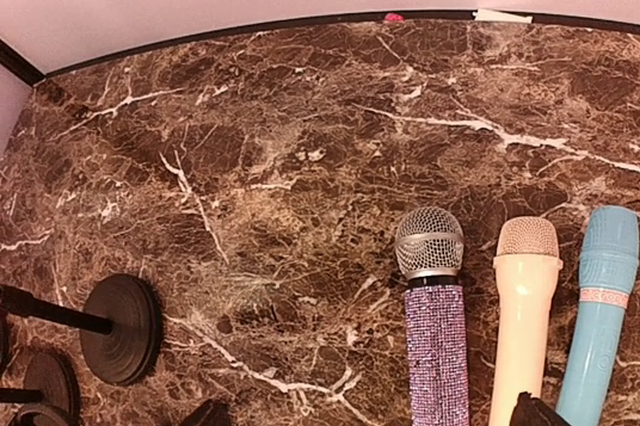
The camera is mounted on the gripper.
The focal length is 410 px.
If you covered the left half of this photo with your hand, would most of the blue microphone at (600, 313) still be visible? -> yes
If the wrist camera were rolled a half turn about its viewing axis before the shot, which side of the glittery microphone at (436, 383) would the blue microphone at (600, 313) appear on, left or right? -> left
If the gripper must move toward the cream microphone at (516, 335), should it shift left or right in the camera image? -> right
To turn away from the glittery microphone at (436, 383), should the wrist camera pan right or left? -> left
